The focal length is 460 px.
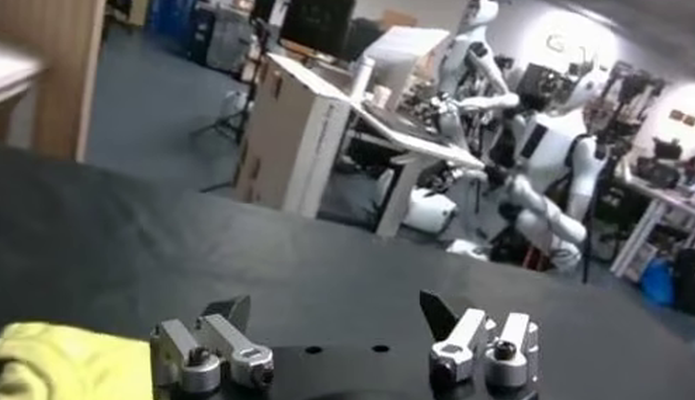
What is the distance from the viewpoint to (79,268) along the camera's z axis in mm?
399

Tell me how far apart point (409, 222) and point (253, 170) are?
158.8 centimetres

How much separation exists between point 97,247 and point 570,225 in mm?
1844

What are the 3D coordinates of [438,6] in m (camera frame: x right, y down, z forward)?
(1.249, -2.672, 6.399)

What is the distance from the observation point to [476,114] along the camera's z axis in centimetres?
309.8

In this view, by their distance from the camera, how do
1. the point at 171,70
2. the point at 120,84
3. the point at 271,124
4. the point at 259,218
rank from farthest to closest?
1. the point at 171,70
2. the point at 120,84
3. the point at 271,124
4. the point at 259,218

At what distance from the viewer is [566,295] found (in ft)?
2.56

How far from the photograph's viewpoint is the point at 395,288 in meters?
0.58

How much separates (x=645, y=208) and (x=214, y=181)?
11.658 feet

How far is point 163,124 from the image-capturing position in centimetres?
335.5

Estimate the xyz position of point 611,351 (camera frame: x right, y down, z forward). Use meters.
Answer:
(0.357, 0.205, 0.647)

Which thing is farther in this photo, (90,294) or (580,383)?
(580,383)

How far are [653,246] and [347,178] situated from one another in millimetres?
2421

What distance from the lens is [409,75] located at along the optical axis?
2468mm

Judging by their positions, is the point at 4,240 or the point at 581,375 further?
the point at 581,375

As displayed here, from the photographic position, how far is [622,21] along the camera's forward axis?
19.608 feet

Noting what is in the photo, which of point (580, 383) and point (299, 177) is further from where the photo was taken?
point (299, 177)

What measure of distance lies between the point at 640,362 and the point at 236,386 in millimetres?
675

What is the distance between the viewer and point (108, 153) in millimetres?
2574

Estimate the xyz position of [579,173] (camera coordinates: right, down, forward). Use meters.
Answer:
(0.940, -0.109, 1.930)

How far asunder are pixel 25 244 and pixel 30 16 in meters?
0.93

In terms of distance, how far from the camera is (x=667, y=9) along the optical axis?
5670mm

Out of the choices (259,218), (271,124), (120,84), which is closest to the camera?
(259,218)
